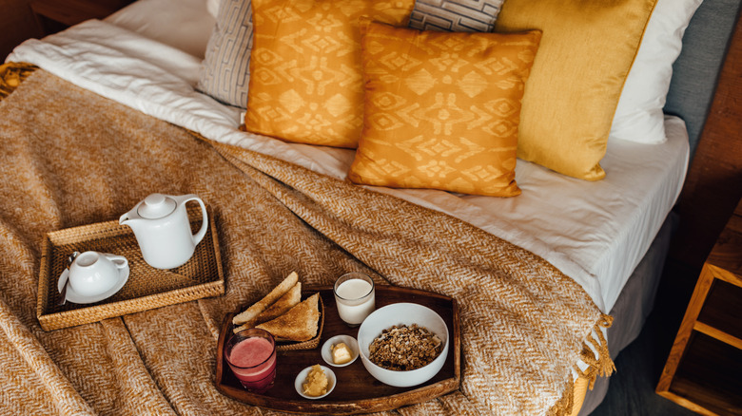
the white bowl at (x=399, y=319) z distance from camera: 1.4 meters
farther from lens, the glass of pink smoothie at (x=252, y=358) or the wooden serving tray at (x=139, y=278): the wooden serving tray
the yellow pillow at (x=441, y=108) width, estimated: 0.5 meters
